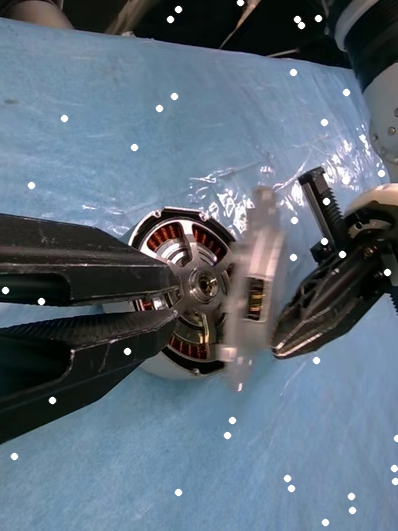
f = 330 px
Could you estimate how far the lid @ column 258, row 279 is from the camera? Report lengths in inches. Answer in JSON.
{"value_in": 5.6}
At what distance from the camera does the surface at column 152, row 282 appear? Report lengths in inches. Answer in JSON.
{"value_in": 3.2}
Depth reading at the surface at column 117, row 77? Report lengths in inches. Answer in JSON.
{"value_in": 9.3}
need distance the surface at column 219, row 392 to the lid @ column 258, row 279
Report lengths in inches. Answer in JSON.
{"value_in": 3.9}
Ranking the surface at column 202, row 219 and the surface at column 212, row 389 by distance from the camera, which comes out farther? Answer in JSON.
{"value": "surface at column 212, row 389"}
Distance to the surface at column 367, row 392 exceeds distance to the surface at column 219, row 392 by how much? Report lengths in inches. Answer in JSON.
{"value_in": 4.9}
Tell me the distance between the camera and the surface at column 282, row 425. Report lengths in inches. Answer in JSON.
{"value_in": 9.3}
